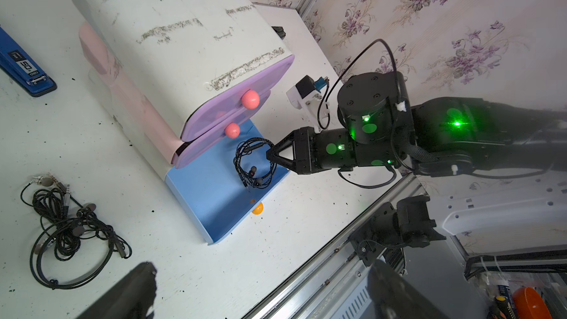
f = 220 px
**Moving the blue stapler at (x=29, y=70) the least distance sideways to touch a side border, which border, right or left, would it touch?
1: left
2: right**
1: left

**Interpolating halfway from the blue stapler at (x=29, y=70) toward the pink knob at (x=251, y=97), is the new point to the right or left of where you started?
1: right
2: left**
1: right

